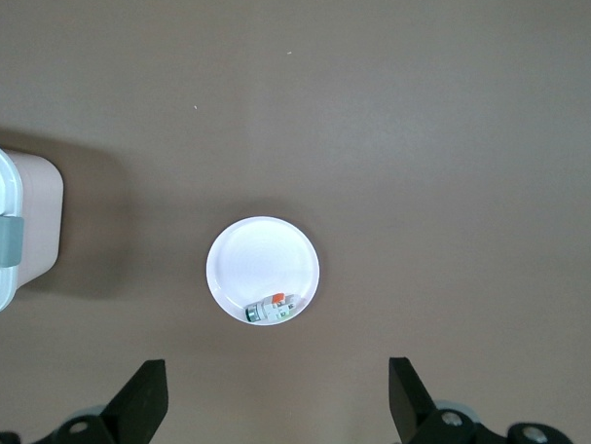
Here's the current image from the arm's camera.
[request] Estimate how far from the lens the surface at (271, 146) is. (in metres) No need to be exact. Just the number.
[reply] 0.60
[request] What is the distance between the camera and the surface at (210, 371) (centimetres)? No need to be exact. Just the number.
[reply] 66
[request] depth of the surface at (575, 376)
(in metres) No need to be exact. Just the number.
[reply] 0.65
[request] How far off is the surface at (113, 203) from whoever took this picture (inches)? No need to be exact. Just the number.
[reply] 24
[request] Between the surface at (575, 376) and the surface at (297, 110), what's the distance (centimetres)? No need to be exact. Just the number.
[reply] 67
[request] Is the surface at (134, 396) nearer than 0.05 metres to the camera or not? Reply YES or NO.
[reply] NO
